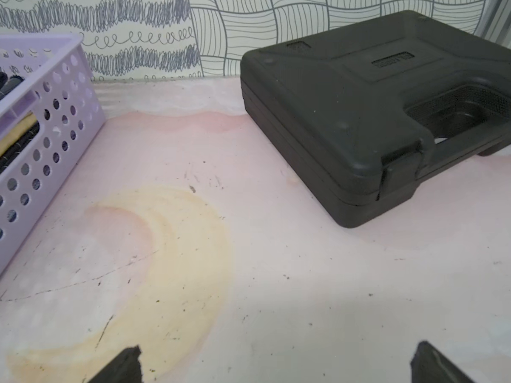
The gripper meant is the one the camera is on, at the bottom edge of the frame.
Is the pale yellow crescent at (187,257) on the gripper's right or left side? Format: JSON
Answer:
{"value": "left"}
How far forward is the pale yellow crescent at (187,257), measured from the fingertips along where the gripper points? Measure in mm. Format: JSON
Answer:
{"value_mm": 111}
